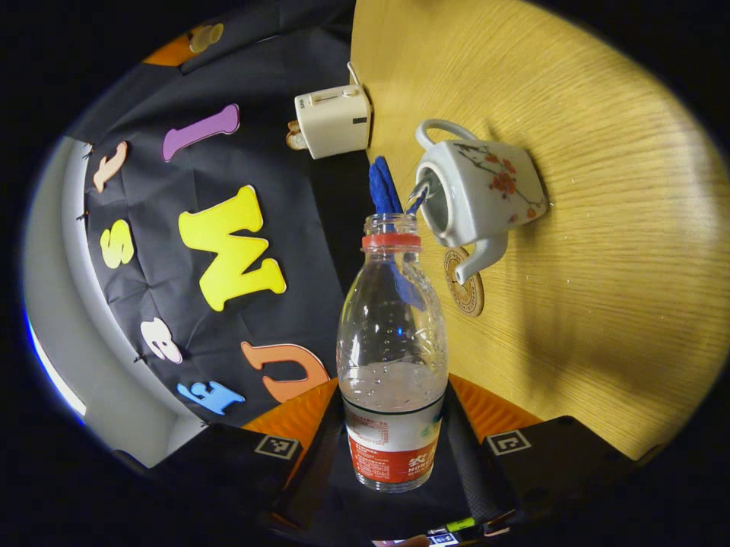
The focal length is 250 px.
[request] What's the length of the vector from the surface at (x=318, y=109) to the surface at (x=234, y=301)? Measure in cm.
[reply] Looks like 60.1 centimetres.
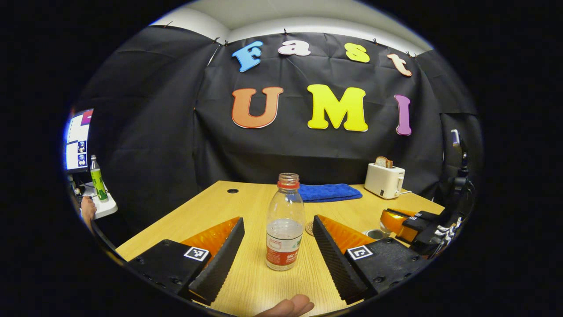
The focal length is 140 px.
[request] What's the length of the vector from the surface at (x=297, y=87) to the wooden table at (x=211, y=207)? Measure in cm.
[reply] Looks like 74.8 centimetres.
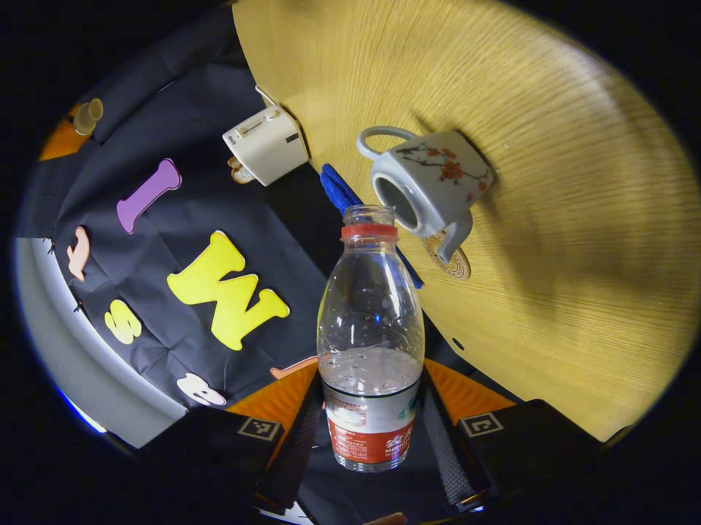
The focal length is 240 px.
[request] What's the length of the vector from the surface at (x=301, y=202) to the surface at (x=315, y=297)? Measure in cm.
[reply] Looks like 30.7 centimetres.
